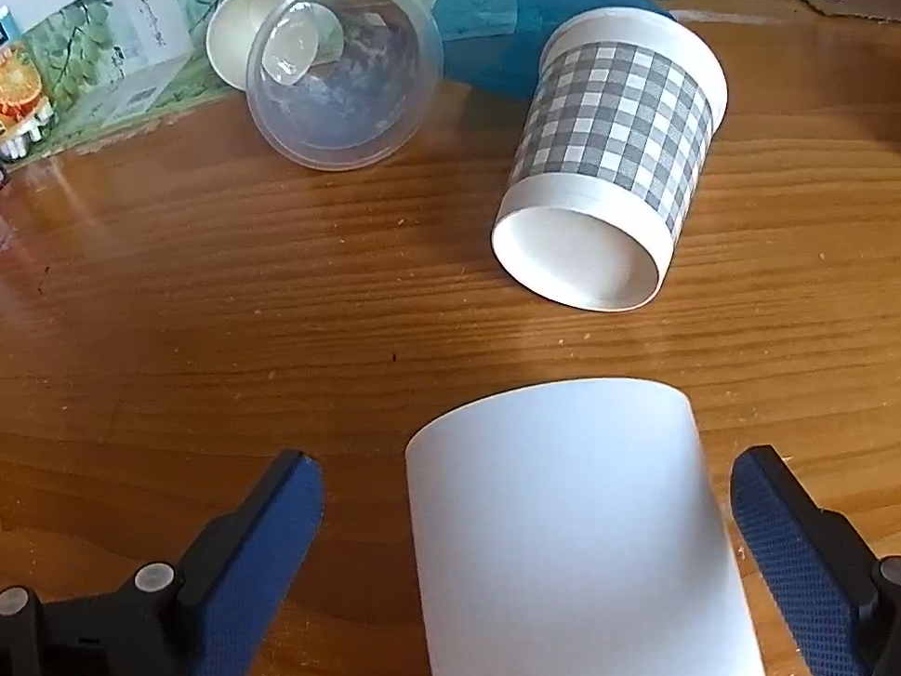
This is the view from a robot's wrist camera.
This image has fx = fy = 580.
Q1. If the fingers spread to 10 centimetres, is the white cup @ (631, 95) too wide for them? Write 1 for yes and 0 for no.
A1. 0

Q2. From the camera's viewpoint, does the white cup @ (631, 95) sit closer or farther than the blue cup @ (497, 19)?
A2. closer

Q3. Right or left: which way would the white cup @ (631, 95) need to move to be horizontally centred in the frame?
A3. left

